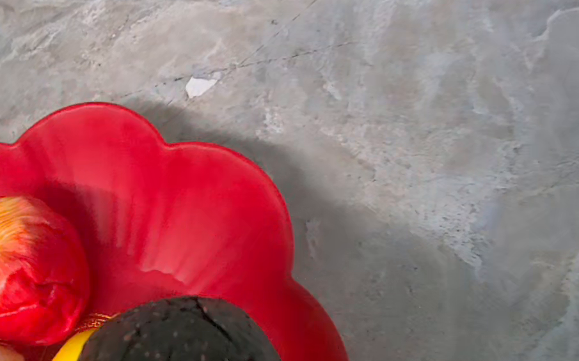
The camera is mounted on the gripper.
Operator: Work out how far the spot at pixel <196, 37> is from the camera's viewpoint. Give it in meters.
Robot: approx. 0.310 m
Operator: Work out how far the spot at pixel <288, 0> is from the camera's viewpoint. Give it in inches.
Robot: approx. 12.8 in
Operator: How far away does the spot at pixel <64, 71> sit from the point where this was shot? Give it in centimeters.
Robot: approx. 29.4 cm
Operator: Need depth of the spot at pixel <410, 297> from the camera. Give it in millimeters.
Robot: approx. 241 mm
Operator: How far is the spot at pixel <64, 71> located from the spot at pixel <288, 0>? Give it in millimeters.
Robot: approx. 165 mm
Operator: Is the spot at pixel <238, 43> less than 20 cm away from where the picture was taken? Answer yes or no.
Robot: no
